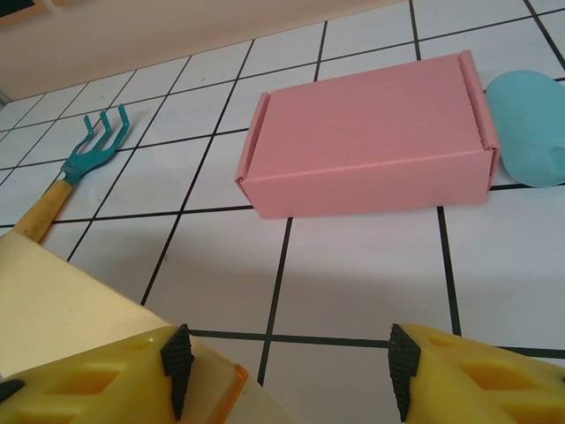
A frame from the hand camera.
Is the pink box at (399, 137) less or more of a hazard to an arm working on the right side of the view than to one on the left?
more
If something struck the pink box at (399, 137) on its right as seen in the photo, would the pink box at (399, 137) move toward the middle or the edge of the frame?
the middle
